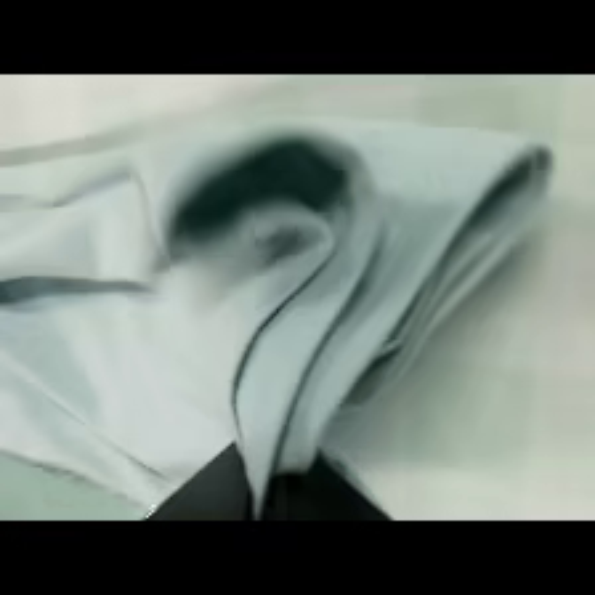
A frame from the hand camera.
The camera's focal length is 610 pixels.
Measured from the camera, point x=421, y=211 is 0.173 meters away.
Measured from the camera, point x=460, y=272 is 0.172 meters away.
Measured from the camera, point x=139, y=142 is 0.246 meters away.
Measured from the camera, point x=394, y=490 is 0.213 meters away.
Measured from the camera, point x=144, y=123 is 0.243 meters away.
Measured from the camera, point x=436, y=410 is 0.194 meters away.
